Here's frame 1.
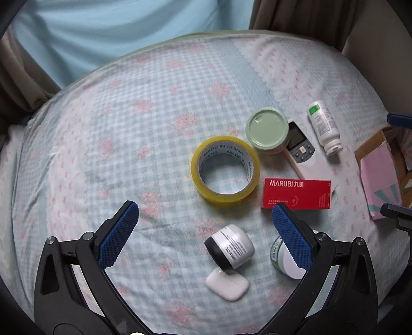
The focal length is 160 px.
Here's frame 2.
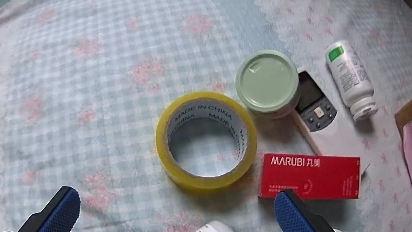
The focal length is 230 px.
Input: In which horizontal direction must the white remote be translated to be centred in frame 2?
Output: left
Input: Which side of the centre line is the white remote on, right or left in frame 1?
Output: right
